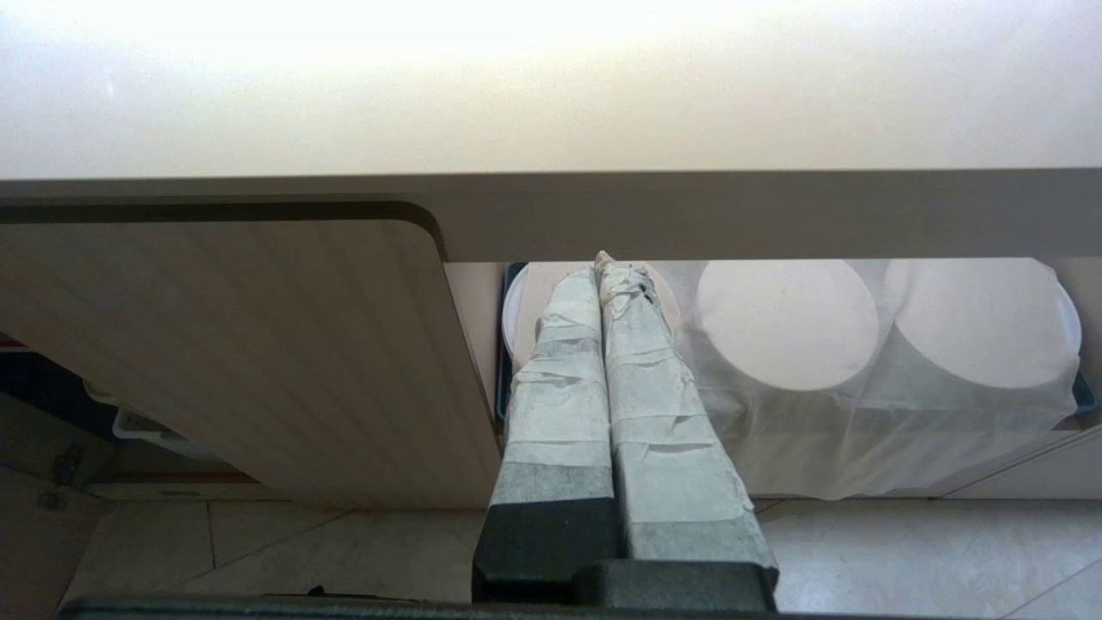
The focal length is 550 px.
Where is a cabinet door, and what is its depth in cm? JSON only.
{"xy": [240, 345], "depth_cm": 49.6}
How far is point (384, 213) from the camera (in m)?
0.351
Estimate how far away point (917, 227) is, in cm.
36.8
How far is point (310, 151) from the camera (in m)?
0.328
